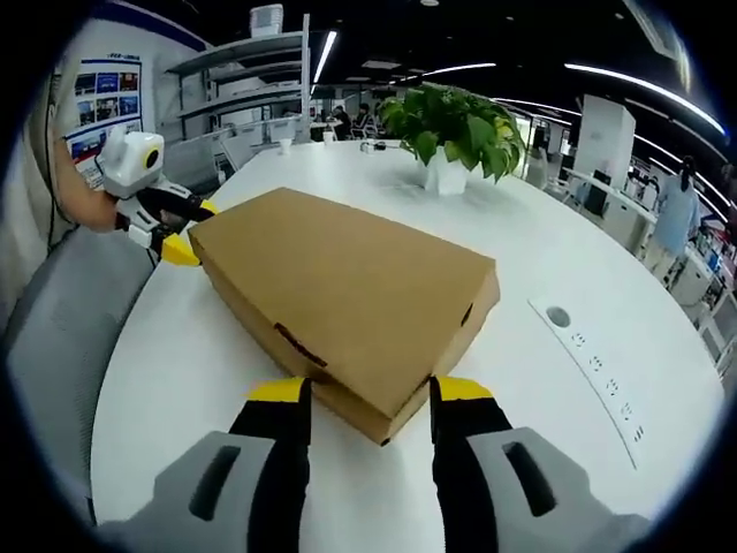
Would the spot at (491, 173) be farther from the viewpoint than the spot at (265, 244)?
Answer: yes
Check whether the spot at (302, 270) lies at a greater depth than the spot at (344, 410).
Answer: yes
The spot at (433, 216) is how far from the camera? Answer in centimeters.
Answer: 47.0
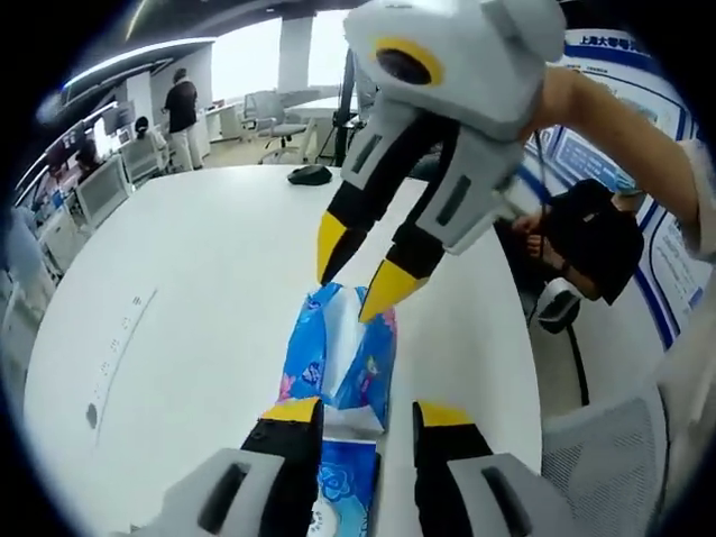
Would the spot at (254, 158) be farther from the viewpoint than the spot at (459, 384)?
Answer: yes
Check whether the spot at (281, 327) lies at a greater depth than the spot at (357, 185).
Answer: yes
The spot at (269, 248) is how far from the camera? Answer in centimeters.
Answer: 34.4
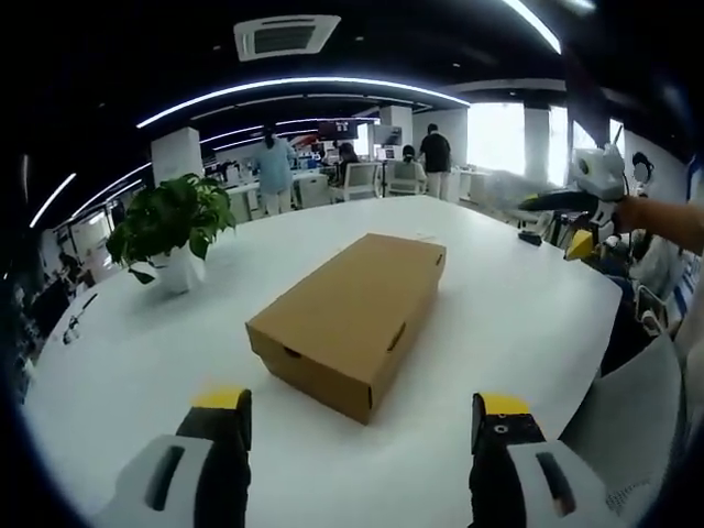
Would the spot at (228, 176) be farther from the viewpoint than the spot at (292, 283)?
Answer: yes
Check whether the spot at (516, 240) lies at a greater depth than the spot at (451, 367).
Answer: yes
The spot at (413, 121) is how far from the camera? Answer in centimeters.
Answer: 509.2
